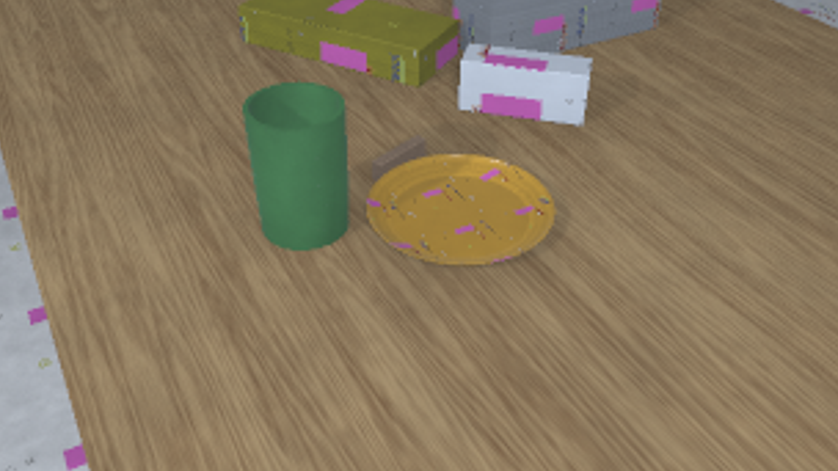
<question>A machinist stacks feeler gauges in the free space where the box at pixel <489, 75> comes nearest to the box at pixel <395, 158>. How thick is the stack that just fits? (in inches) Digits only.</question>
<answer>3</answer>
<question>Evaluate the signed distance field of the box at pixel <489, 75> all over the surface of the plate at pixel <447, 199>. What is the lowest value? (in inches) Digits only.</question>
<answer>4</answer>
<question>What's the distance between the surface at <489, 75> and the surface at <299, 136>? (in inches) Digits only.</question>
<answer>10</answer>
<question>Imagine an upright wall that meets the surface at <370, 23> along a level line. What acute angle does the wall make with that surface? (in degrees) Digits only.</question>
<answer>89</answer>
